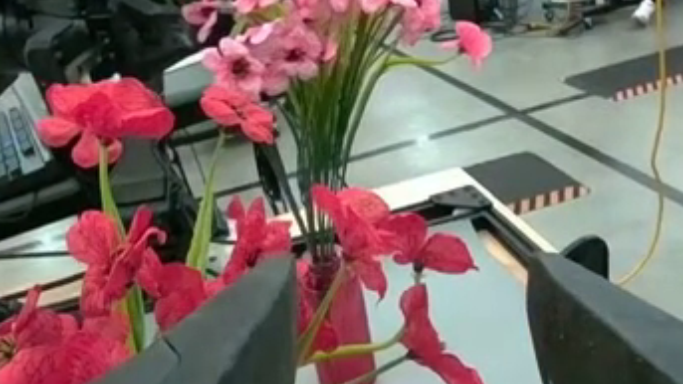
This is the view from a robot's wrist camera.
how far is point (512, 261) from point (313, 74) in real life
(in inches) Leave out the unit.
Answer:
15.7
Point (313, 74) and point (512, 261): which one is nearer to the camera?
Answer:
point (313, 74)
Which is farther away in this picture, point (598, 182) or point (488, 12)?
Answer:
point (488, 12)
